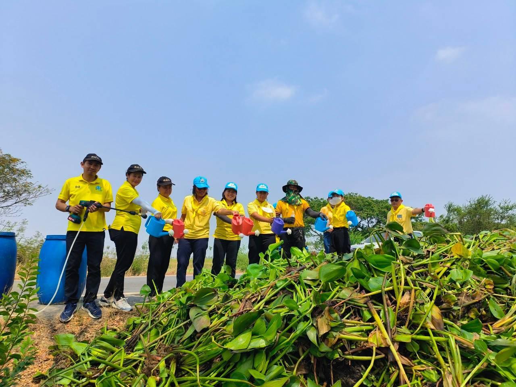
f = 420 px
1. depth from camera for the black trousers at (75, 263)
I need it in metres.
~4.43 metres
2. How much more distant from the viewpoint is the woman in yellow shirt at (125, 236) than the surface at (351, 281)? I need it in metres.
~2.47 metres
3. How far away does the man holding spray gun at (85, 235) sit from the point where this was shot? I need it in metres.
~4.48 metres
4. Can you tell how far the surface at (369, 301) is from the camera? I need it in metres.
~2.26 metres
